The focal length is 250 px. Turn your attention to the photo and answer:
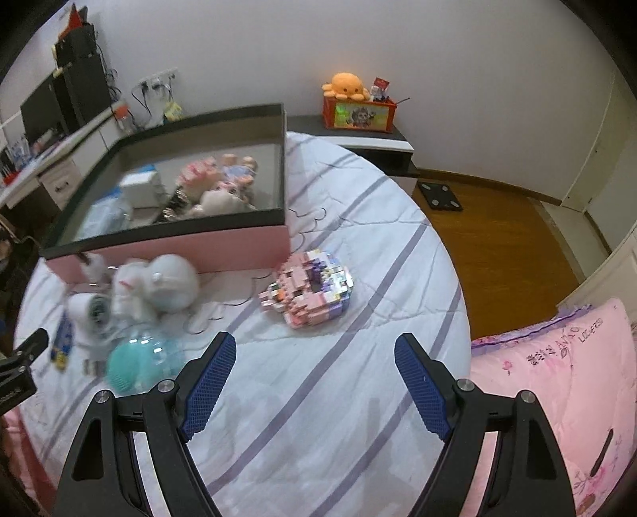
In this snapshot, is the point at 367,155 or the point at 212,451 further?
the point at 367,155

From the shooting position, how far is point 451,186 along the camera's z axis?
4.759 ft

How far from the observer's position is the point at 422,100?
1019 millimetres

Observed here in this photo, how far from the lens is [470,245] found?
115.3 centimetres

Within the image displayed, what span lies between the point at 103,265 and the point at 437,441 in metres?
0.277

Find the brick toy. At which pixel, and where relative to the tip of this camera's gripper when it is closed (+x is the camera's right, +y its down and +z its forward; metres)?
(309, 288), offset (-0.004, -0.026, 0.031)

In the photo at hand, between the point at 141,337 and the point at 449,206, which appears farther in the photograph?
the point at 449,206

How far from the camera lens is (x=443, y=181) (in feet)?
4.850

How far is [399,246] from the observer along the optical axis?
20.6 cm

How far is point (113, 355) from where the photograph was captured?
0.403ft

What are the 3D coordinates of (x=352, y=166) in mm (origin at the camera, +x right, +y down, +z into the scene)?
(47, -128, 274)

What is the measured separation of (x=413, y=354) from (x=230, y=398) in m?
0.114

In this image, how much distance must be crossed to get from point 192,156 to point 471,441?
1.293 ft

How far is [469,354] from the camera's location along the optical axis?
15.7 centimetres

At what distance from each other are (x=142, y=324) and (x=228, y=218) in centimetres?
9.6

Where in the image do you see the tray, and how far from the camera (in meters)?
(179, 247), 0.159 meters

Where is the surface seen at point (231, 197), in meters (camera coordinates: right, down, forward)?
(-0.067, -0.061, 0.187)

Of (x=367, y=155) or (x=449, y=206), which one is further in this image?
(x=449, y=206)

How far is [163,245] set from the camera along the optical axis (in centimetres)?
15.5
